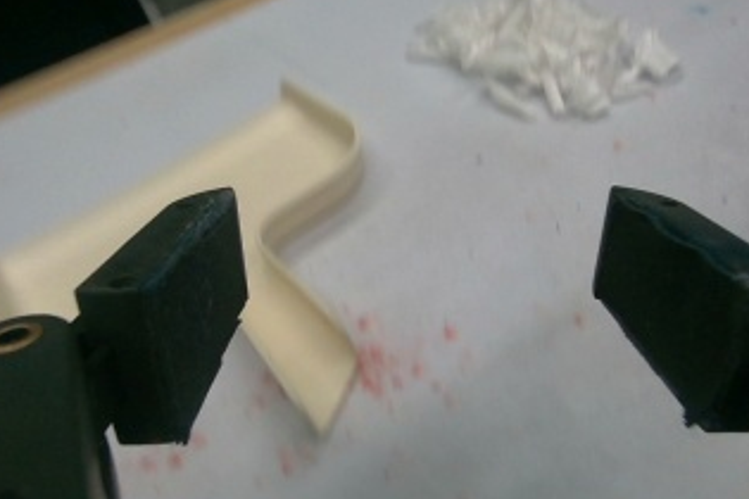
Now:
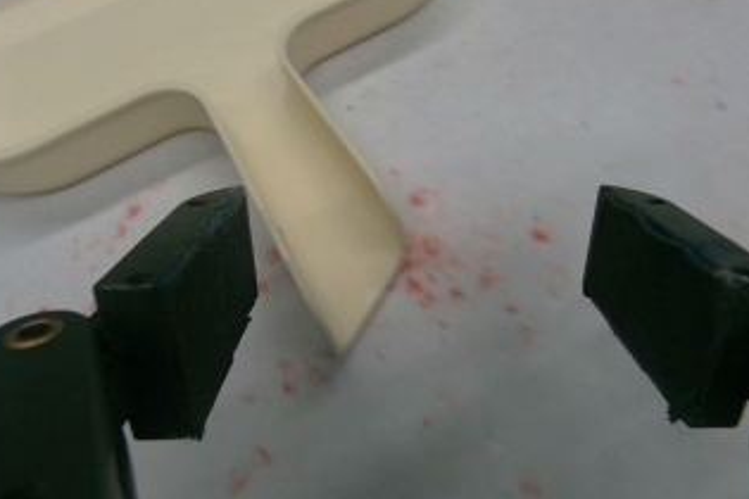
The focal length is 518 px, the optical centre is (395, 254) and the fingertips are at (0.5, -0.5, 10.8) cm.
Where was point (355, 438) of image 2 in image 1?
[338, 494]
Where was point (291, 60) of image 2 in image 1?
[266, 244]
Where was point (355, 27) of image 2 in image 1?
[308, 216]
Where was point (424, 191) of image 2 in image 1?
[366, 317]
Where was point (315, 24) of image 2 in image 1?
[281, 218]
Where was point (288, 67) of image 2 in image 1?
[265, 251]
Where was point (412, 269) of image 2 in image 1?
[364, 371]
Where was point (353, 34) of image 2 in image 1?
[307, 221]
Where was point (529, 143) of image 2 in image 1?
[436, 275]
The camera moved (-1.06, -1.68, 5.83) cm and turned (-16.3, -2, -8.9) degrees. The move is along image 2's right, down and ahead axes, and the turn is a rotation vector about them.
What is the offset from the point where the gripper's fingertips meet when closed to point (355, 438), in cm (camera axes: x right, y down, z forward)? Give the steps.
Match in image 1: (338, 494)
Lens distortion: small
Without the rotation = (338, 494) rotated by (16.3, 2, 8.9) degrees = (338, 323)
Shift in y = 323 - 438 = -115 px
Pixels from centre = 323 - 254 = 69 px
Depth = (focal length * move down - pixels from centre * move ahead) / shift = (518 * (-1.68) - 69 * 5.83) / (-115) = (-870.24 - 402.27) / (-115) = -1272.51 / (-115) = 11.1 cm
Right of the camera = (x - centre x) * depth / focal length = (355 - 395) * 11.1 / 518 = -0.9 cm
Down from the camera = (y - centre y) * depth / focal length = (438 - 254) * 11.1 / 518 = 3.9 cm
Offset = (right, down, depth) - fingertips = (-0.9, 3.9, 11.1) - (0.5, -0.5, 10.8) = (-1.4, 4.4, 0.3) cm
Between the fingers? no
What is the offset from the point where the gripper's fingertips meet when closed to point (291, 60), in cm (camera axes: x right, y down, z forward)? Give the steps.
Match in image 1: (266, 244)
Lens distortion: small
Without the rotation = (266, 244) rotated by (16.3, 2, 8.9) degrees = (294, 73)
Shift in y = 73 - 60 = 13 px
Pixels from centre = 73 - 254 = -181 px
Depth = (focal length * move down - pixels from centre * move ahead) / shift = (518 * (-1.68) - (-181) * 5.83) / 13 = (-870.24 - (-1055.23)) / 13 = 184.99 / 13 = 14.2 cm
Right of the camera = (x - centre x) * depth / focal length = (291 - 395) * 14.2 / 518 = -2.9 cm
Down from the camera = (y - centre y) * depth / focal length = (60 - 254) * 14.2 / 518 = -5.3 cm
Offset = (right, down, depth) - fingertips = (-2.9, -5.3, 14.2) - (0.5, -0.5, 10.8) = (-3.4, -4.8, 3.4) cm
Between the fingers? no
